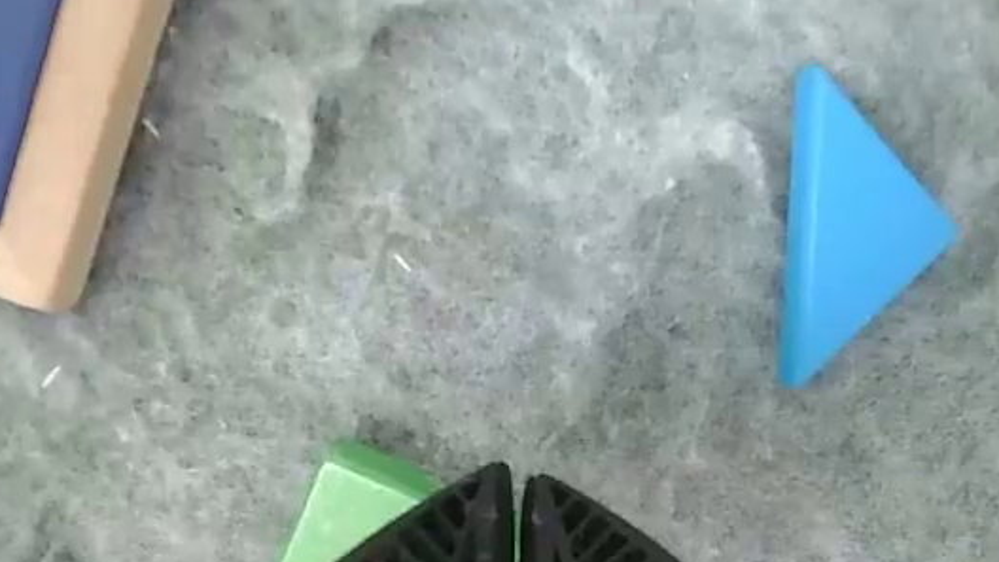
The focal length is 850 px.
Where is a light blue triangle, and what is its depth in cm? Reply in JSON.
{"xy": [867, 228], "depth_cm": 12.8}
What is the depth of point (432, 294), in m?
0.136
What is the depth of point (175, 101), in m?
0.128
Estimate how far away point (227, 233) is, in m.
0.132
